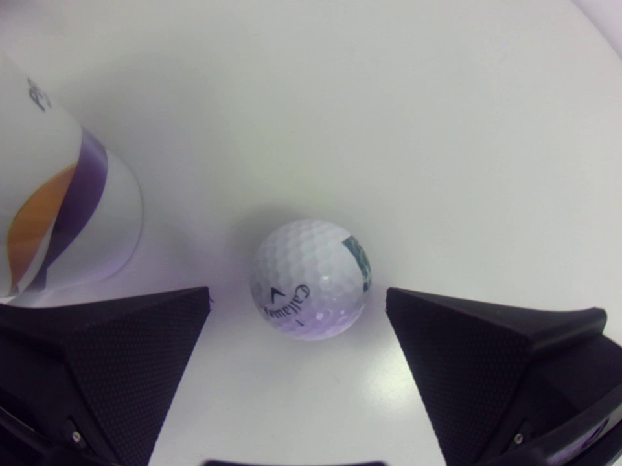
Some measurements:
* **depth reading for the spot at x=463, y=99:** 0.14 meters
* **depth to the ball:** 0.09 meters
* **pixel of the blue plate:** Not in frame
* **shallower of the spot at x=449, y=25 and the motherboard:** Not in this picture
